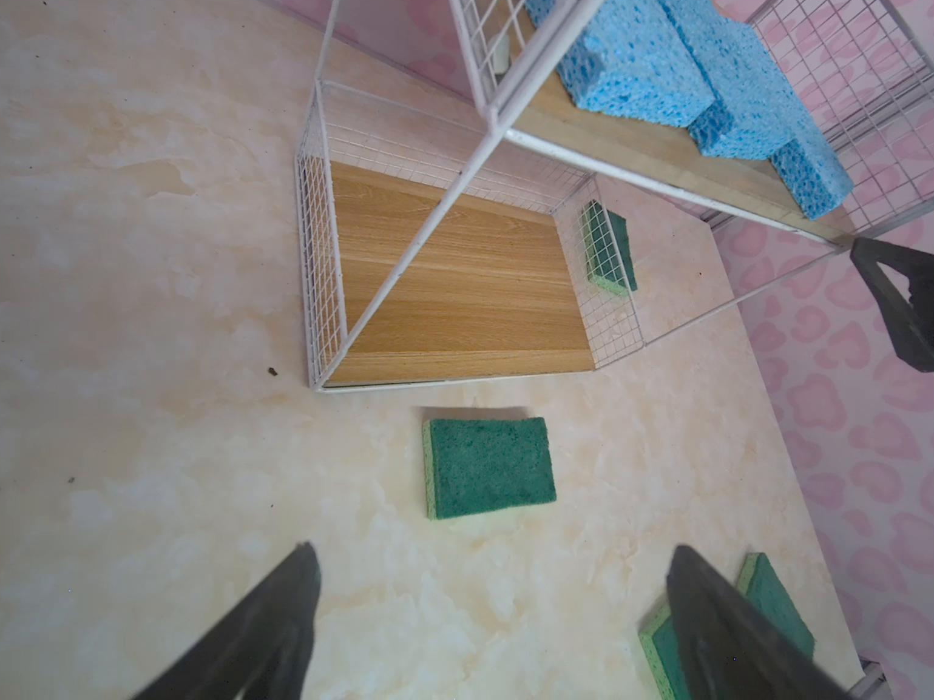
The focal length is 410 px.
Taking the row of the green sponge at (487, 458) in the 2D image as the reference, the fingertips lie below it.
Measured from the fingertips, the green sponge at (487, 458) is 0.24 m away.
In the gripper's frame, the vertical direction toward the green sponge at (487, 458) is down.
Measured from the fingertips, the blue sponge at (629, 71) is 0.14 m away.
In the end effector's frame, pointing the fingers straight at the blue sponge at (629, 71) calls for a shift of 0.04 m to the right and 0.10 m up.
